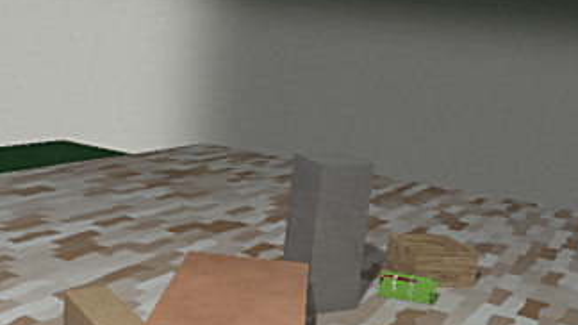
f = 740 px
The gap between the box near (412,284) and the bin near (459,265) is 3.7 centimetres.
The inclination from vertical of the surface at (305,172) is 0°.
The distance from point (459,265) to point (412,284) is 9.1 centimetres.
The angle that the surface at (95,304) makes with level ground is 0°.
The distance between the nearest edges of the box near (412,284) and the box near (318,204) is 4.8 centimetres.
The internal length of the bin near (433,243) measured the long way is 7.5 centimetres.
